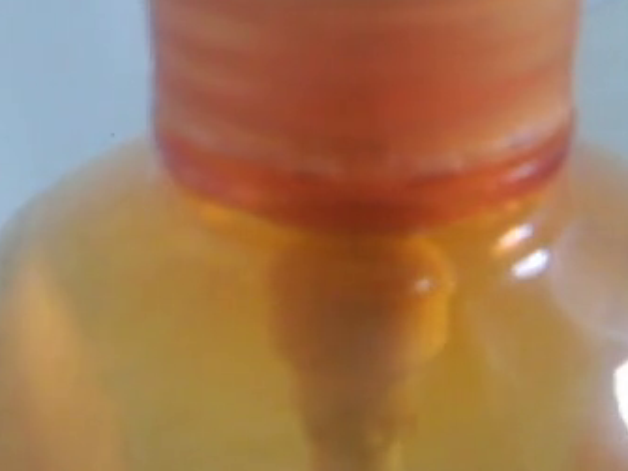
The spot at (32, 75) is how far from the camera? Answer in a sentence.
The range from the camera to the spot at (32, 75) is 0.466 meters.
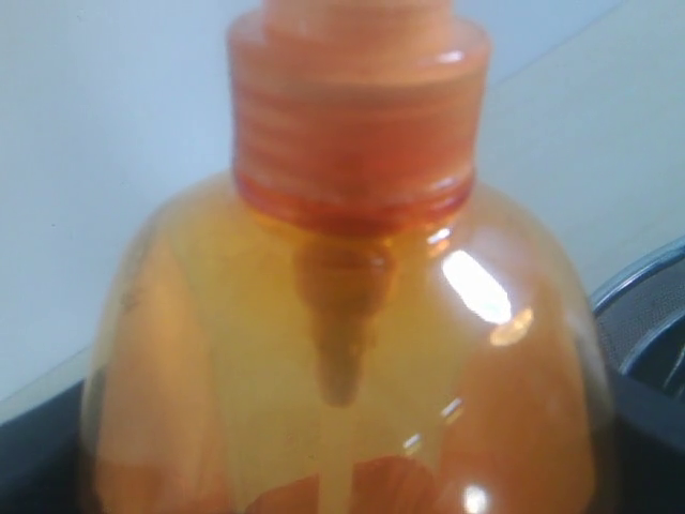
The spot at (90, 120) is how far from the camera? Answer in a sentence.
The range from the camera to the spot at (90, 120) is 0.383 meters.
